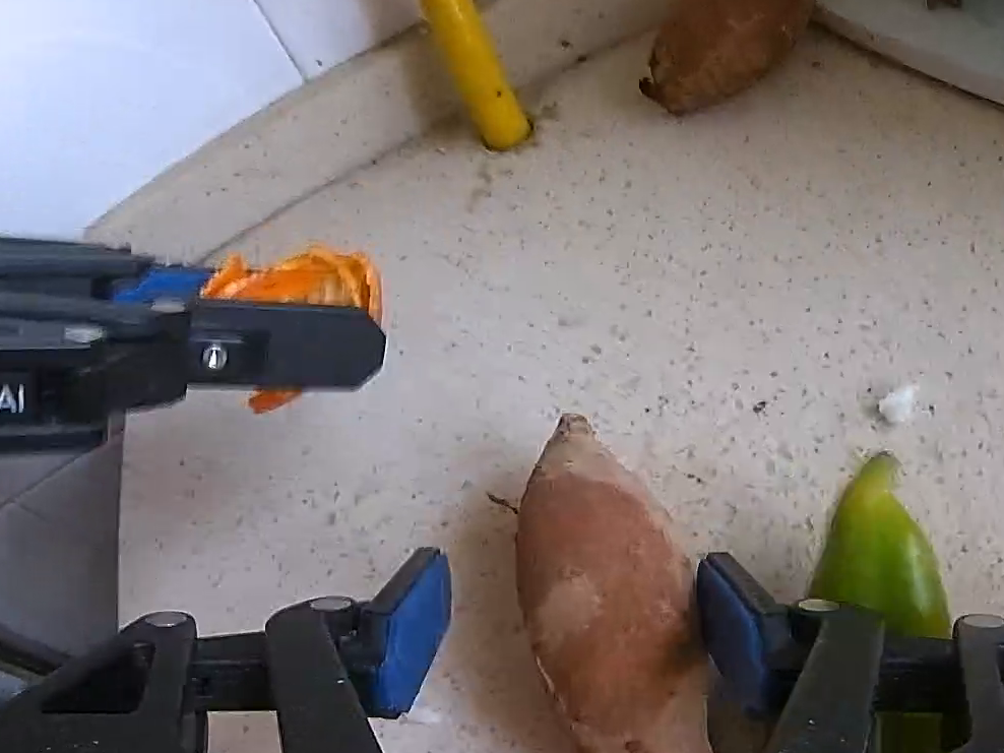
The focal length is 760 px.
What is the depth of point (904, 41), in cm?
21.4
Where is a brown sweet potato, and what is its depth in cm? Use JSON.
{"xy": [610, 625], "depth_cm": 11.5}
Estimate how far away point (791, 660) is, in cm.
9.0
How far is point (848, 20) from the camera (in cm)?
22.8
